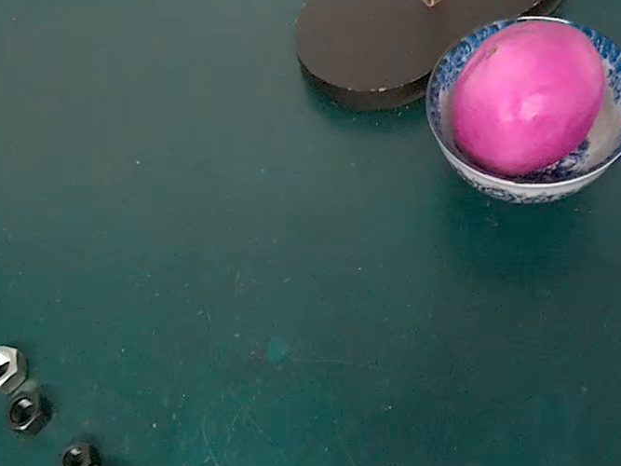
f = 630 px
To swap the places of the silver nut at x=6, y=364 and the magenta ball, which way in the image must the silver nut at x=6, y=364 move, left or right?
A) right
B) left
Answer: A) right
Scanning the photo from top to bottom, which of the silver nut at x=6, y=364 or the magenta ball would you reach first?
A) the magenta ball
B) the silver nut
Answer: A) the magenta ball
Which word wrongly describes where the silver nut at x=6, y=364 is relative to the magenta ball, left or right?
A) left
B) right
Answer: B) right
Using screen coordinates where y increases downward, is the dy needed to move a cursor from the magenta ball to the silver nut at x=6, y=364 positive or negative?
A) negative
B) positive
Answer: B) positive
